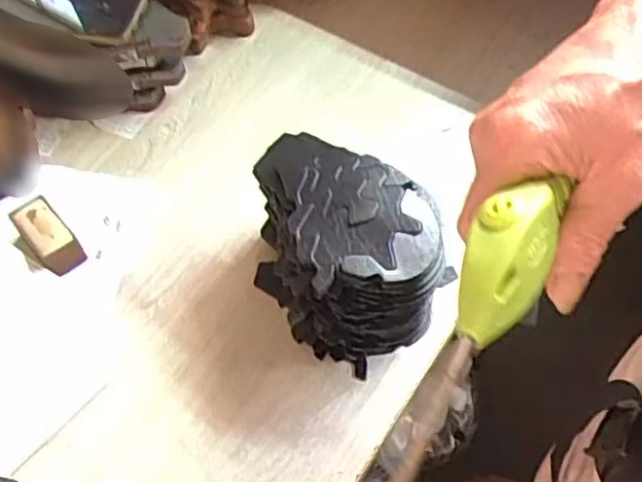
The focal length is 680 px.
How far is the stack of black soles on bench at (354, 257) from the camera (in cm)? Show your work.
Opposite edges: (357, 153), (359, 380)
Actual span ~ 18.6 cm
Span in the image = sqrt((359 - 357)**2 + (380 - 153)**2) = 227 px
Distance = focal length * actual span / span in the image = 680 * 18.6 / 227 = 55.7 cm
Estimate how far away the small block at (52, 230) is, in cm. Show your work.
Opposite edges: (23, 204), (69, 272)
Actual span ~ 7.4 cm
Span in the image = sqrt((69 - 23)**2 + (272 - 204)**2) = 82 px
Distance = focal length * actual span / span in the image = 680 * 7.4 / 82 = 61.4 cm
